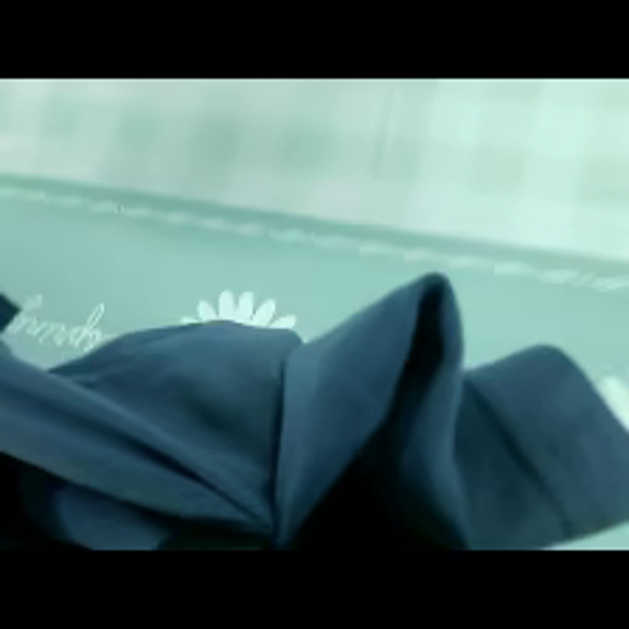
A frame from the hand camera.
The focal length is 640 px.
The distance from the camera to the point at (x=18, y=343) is 58.8 cm.
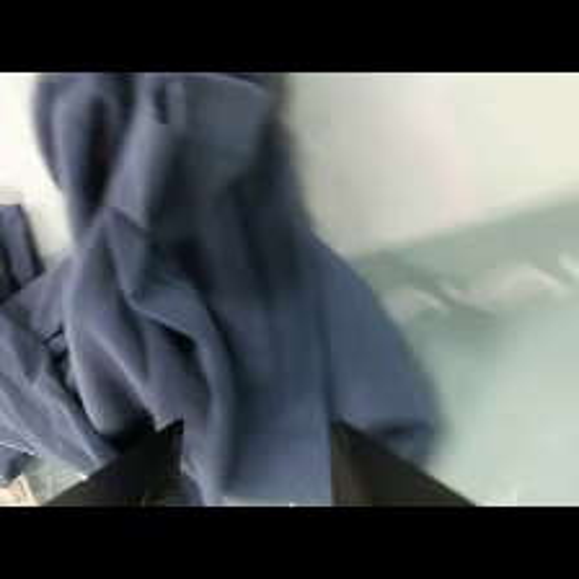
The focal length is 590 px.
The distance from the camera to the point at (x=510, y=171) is 15.6 cm.
